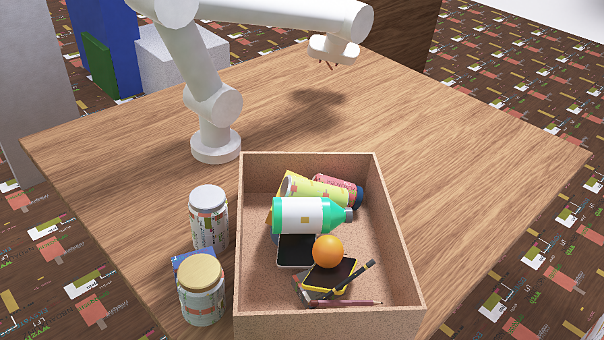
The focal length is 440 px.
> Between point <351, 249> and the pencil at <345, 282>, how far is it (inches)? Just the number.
8.4
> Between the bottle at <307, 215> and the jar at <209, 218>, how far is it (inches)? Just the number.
7.2
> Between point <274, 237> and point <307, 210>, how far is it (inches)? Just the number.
5.7
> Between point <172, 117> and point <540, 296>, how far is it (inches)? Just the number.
66.1
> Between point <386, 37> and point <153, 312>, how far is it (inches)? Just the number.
72.8
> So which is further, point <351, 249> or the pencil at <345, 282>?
point <351, 249>
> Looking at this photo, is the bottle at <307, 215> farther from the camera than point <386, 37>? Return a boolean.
False
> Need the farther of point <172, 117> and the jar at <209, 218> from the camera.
point <172, 117>
